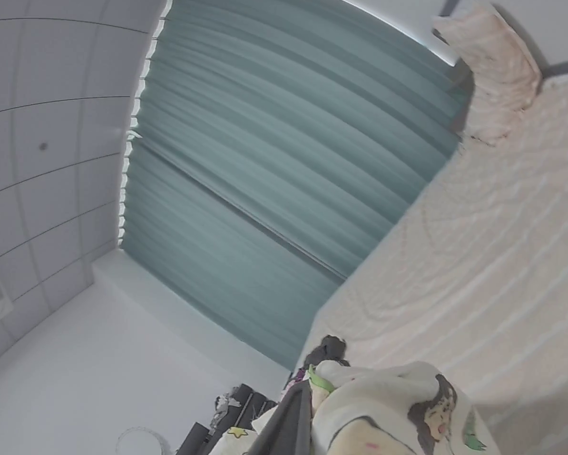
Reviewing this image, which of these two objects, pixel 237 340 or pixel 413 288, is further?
pixel 237 340

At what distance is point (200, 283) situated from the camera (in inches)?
105.24

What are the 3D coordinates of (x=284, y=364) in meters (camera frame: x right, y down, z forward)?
(-0.018, 1.684, 2.764)

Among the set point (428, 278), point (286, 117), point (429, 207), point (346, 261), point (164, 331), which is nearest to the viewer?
point (428, 278)

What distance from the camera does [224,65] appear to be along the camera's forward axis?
1703mm

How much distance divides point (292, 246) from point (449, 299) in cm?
158.3

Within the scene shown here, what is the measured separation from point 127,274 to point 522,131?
3.65 meters

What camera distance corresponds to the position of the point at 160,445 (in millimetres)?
1777

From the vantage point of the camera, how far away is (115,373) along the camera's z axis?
2.15 meters

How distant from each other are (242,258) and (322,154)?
1.20 m

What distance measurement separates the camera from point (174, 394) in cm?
225.5

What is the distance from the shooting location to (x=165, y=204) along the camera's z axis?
242.0 centimetres

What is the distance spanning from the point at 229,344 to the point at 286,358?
699 mm

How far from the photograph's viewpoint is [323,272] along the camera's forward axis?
6.667 feet

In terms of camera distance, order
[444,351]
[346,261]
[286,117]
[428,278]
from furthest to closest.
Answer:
[346,261] → [286,117] → [428,278] → [444,351]

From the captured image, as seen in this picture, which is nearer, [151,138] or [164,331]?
[151,138]

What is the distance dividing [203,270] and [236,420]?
160.1cm

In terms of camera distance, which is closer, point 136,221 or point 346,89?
point 346,89

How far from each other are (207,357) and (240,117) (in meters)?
2.41

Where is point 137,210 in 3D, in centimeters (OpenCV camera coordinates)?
(-166.9, -21.9, 263.1)

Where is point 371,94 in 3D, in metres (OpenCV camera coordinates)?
(0.540, -0.873, 1.443)

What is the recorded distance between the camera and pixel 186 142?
206.9 centimetres

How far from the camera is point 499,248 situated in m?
0.43
